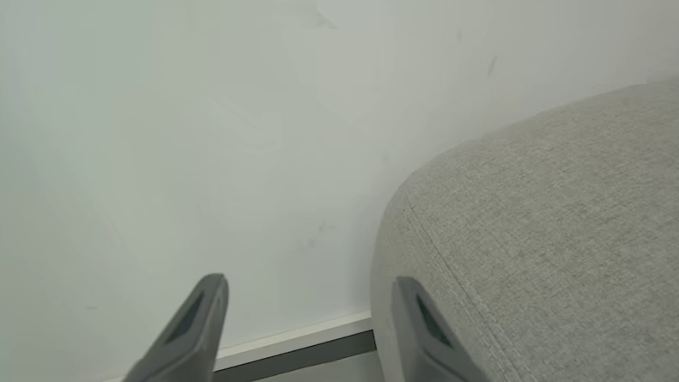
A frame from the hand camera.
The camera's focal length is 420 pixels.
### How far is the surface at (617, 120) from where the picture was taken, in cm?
Approx. 26.2 centimeters.

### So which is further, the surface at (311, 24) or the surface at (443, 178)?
The surface at (311, 24).

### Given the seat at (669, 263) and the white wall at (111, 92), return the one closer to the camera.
The seat.

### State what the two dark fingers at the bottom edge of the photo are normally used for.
They are used for grasping and holding objects.

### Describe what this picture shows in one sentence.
A rounded piece of furniture covered in grey woven fabric stands against a scuffed white wall, with two dark gripper fingers at the bottom of the view.

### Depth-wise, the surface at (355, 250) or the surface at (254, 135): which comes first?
The surface at (254, 135).

